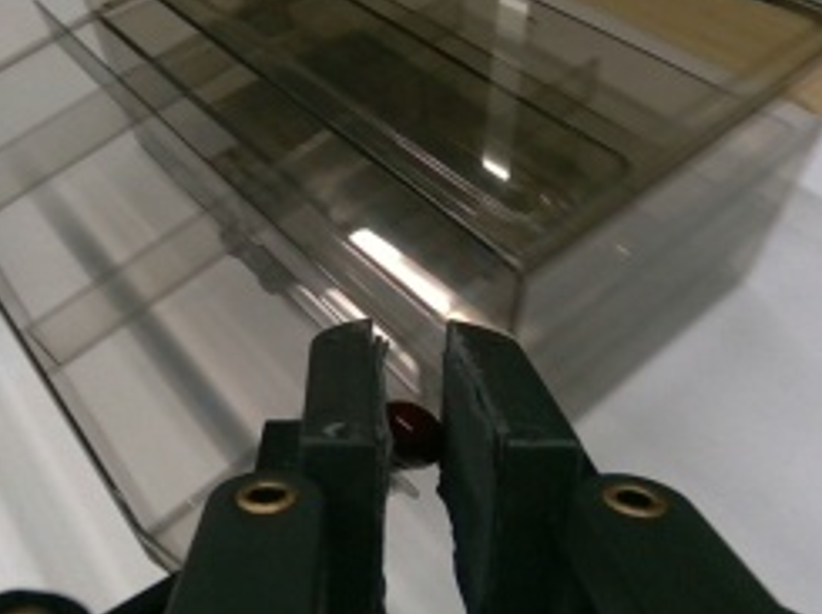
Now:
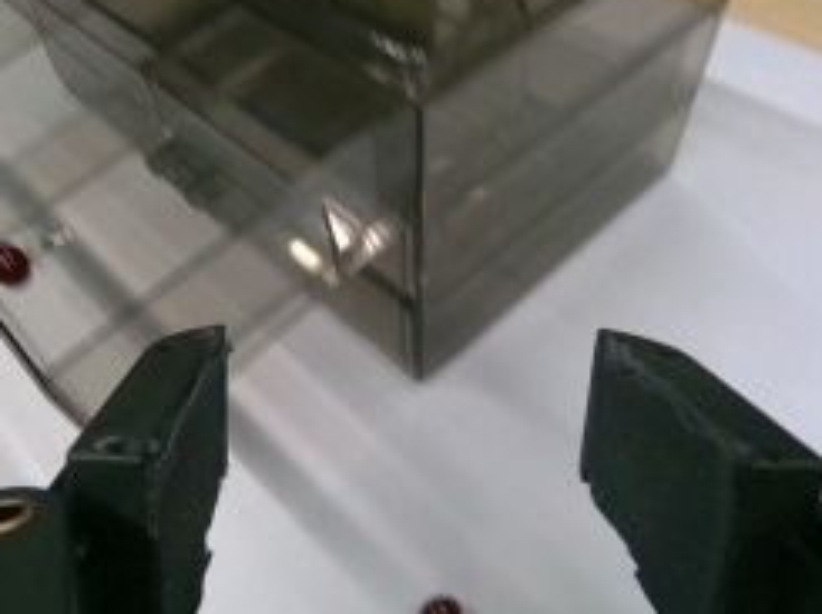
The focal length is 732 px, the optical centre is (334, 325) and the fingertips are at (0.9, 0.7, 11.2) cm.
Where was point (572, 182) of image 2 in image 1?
[650, 308]
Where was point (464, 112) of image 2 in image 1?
[560, 276]
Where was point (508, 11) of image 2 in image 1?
[613, 192]
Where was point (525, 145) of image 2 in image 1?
[609, 290]
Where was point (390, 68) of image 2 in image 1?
[493, 233]
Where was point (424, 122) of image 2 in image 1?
[524, 290]
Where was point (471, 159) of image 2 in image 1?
[560, 309]
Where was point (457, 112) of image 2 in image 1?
[554, 278]
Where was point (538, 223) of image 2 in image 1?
[613, 345]
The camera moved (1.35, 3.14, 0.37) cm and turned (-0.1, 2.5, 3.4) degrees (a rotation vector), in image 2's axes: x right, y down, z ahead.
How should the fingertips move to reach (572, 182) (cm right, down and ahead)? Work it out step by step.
In image 1: (650, 308)
Lens distortion: small
Without the rotation = (650, 308) rotated by (0.1, -2.5, -3.4) degrees = (611, 290)
Disparity in y = 290 - 182 = 108 px
Pixels from centre = 290 - 325 = -35 px
Depth = (focal length × move down - pixels from centre × move ahead) / disparity = (732 × 3.14 - (-35) × 0.37) / 108 = (2298.48 - (-12.95)) / 108 = 2311.43 / 108 = 21.4 cm
Right of the camera = (x - centre x) × depth / focal length = (572 - 334) × 21.4 / 732 = 7.0 cm
Down from the camera = (y - centre y) × depth / focal length = (182 - 325) × 21.4 / 732 = -4.2 cm
From the fingertips = (right, down, depth) - fingertips = (7.0, -4.2, 21.4) - (0.9, 0.7, 11.2) = (6.1, -4.9, 10.2) cm
Between the fingers? no
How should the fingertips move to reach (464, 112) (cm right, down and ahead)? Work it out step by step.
In image 1: (560, 276)
Lens distortion: small
Without the rotation = (560, 276) rotated by (0.1, -2.5, -3.4) degrees = (522, 263)
Disparity in y = 263 - 112 = 151 px
Pixels from centre = 263 - 325 = -62 px
Depth = (focal length × move down - pixels from centre × move ahead) / disparity = (732 × 3.14 - (-62) × 0.37) / 151 = (2298.48 - (-22.94)) / 151 = 2321.42 / 151 = 15.4 cm
Right of the camera = (x - centre x) × depth / focal length = (464 - 334) × 15.4 / 732 = 2.7 cm
Down from the camera = (y - centre y) × depth / focal length = (112 - 325) × 15.4 / 732 = -4.5 cm
From the fingertips = (right, down, depth) - fingertips = (2.7, -4.5, 15.4) - (0.9, 0.7, 11.2) = (1.8, -5.2, 4.2) cm
Between the fingers? no
